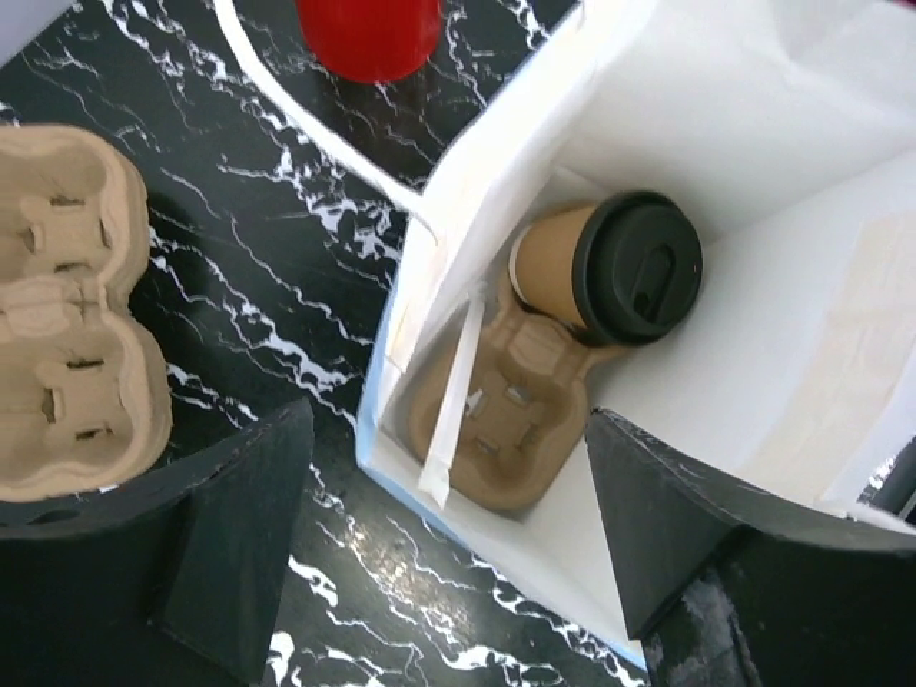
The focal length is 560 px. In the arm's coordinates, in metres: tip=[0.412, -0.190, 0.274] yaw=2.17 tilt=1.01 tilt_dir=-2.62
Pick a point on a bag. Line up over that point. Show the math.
Bag: at (765, 113)
Where the gripper would land: (417, 423)
Offset right in the image ≈ 0.131 m
Offset up in the image ≈ 0.125 m
Image right, in the arm's axes = (cos(yaw), sin(yaw)) = (cos(2.17), sin(2.17)) = (-0.564, 0.826)
Image up, in the arm's axes = (-sin(yaw), cos(yaw)) = (-0.826, -0.564)
Move = offset right × image right + offset up × image up = 0.131 × (-0.564, 0.826) + 0.125 × (-0.826, -0.564) = (-0.177, 0.038) m
New position = tip + move = (0.412, -0.190) + (-0.177, 0.038) = (0.235, -0.152) m
Distance to move = √((-0.177)² + 0.038²) = 0.181 m
Lined up before the move (within 0.02 m)? 0.181 ≥ 0.02, so no
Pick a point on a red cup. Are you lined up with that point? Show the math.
Red cup: at (369, 42)
Where the gripper would land: (417, 423)
Offset right in the image ≈ -0.038 m
Offset up in the image ≈ 0.250 m
Image right, in the arm's axes = (cos(yaw), sin(yaw)) = (cos(2.17), sin(2.17)) = (-0.564, 0.826)
Image up, in the arm's axes = (-sin(yaw), cos(yaw)) = (-0.826, -0.564)
Move = offset right × image right + offset up × image up = -0.038 × (-0.564, 0.826) + 0.250 × (-0.826, -0.564) = (-0.185, -0.172) m
New position = tip + move = (0.412, -0.190) + (-0.185, -0.172) = (0.227, -0.362) m
Distance to move = √((-0.185)² + (-0.172)²) = 0.253 m
Lined up (within 0.02 m)? 0.253 ≥ 0.02, so no
